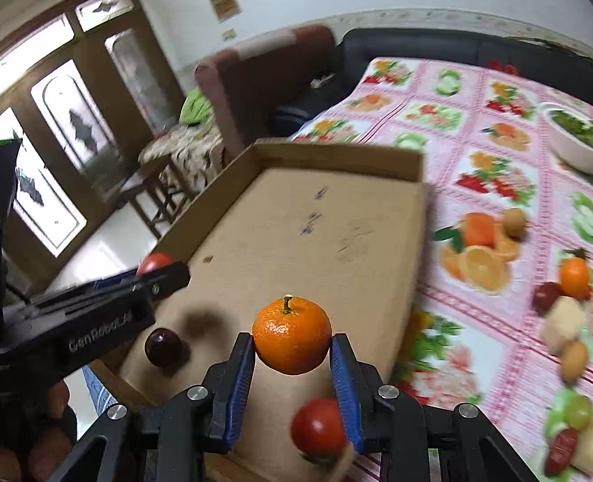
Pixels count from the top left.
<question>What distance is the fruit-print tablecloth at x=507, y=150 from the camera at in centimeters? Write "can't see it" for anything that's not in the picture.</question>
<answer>Somewhere near 27.2 centimeters.</answer>
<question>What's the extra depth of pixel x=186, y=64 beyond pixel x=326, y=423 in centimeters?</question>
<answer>It's 237.7 centimeters farther away.</answer>
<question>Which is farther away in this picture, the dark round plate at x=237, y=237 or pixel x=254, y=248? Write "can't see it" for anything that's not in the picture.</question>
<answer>can't see it</answer>
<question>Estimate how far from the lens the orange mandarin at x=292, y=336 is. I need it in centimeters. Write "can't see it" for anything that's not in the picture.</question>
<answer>10.7 centimeters, roughly.</answer>
